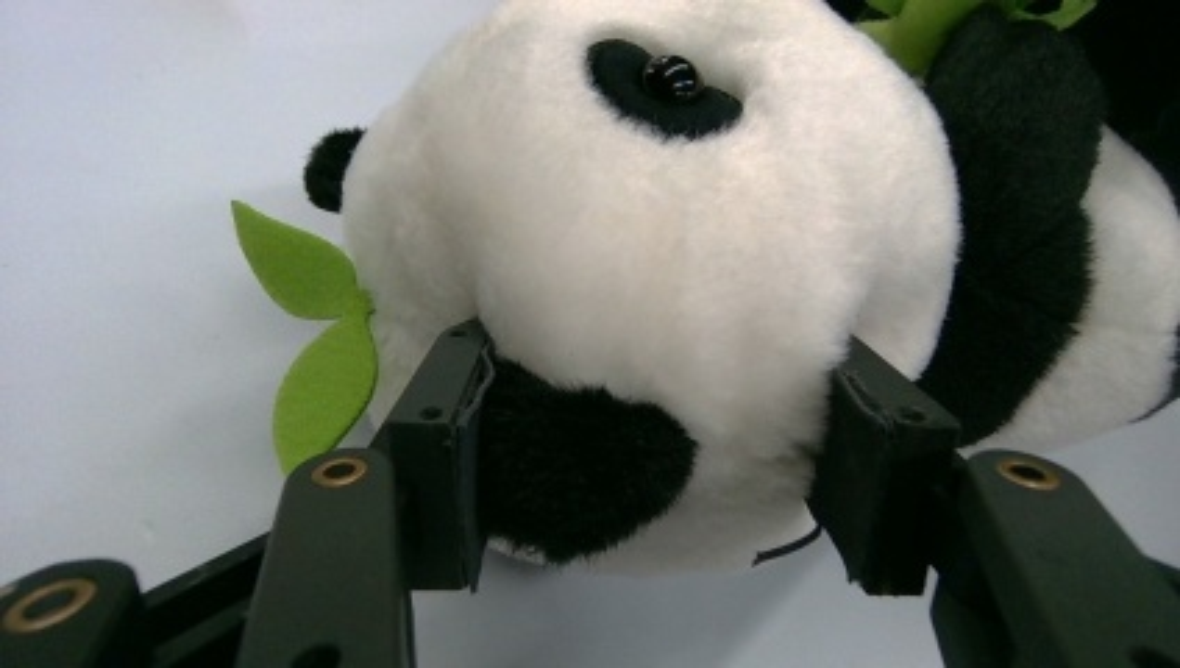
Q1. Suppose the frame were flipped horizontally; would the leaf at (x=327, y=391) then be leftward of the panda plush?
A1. no

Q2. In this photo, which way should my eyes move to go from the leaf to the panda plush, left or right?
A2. right

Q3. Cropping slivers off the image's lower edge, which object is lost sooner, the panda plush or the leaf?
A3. the leaf

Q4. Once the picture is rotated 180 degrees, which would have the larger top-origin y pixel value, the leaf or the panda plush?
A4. the panda plush

